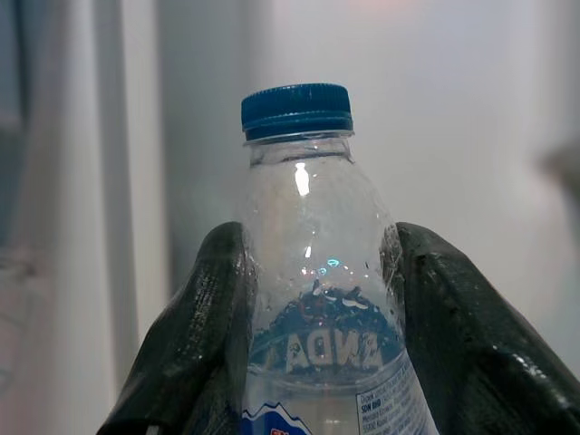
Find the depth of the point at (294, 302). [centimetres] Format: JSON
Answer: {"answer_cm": 8}
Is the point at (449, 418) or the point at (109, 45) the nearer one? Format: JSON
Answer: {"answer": "point at (449, 418)"}
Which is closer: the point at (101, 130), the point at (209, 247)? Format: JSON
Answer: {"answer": "point at (209, 247)"}
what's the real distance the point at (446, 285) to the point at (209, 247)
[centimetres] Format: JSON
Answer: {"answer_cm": 5}
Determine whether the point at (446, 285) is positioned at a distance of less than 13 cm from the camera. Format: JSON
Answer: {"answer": true}
